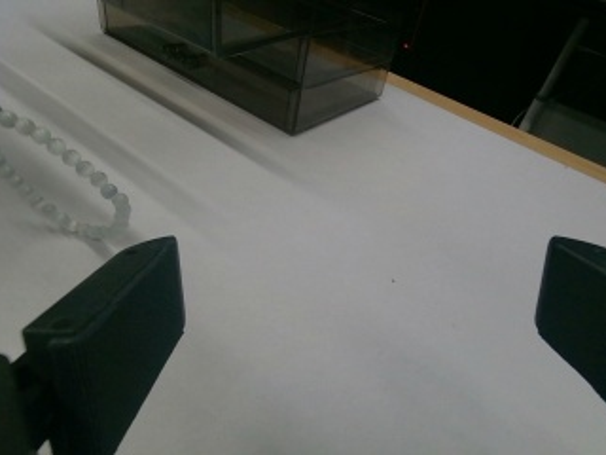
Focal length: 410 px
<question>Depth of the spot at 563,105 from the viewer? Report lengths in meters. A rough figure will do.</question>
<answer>About 1.51 meters.</answer>
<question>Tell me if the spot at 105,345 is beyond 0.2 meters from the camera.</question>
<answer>No</answer>
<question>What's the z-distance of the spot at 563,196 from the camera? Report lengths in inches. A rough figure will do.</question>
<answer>Estimated at 12 inches.</answer>
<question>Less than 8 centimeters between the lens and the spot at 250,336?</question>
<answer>No</answer>
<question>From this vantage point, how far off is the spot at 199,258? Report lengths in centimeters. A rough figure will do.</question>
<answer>19 centimeters from the camera.</answer>
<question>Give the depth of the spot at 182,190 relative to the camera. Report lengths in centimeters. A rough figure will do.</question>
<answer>Close to 23 centimeters.</answer>
